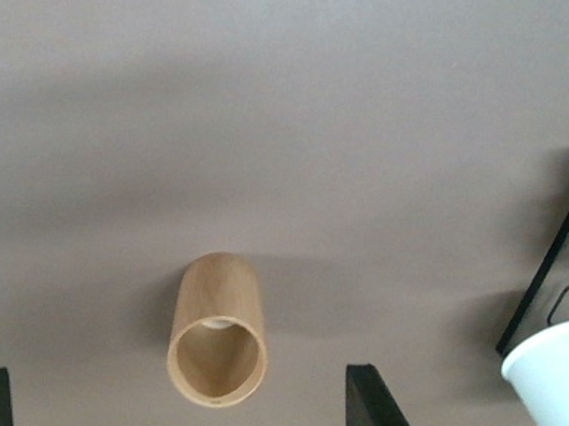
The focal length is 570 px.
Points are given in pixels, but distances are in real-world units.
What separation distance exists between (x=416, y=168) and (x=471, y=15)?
0.143m

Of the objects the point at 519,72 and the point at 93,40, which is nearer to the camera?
the point at 93,40

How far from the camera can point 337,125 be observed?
0.525m

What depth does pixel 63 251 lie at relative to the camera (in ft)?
1.783

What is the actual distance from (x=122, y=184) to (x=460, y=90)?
0.322 m

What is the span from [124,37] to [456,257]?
37.9 centimetres

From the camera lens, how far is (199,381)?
0.482 m

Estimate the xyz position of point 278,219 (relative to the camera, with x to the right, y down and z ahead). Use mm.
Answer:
(-7, 6, 552)

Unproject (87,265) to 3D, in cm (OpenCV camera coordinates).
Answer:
(-19.5, 5.2, 55.1)

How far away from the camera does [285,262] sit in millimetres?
568

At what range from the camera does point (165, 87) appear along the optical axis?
498 millimetres

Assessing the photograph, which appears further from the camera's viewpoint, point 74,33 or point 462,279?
point 462,279

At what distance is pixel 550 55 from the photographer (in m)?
0.519

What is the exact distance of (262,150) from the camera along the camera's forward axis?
527mm

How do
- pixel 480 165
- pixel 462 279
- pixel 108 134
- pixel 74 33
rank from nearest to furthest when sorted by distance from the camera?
pixel 74 33
pixel 108 134
pixel 480 165
pixel 462 279

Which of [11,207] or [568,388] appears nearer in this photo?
[568,388]

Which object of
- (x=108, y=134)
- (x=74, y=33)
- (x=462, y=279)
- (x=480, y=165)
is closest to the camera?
(x=74, y=33)

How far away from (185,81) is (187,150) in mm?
64

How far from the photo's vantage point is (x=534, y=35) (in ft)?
1.681

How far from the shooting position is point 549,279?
1.948ft

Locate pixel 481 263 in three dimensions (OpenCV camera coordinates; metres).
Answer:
(0.190, 0.048, 0.586)

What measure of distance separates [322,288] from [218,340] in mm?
115

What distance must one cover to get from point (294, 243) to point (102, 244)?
0.188 metres
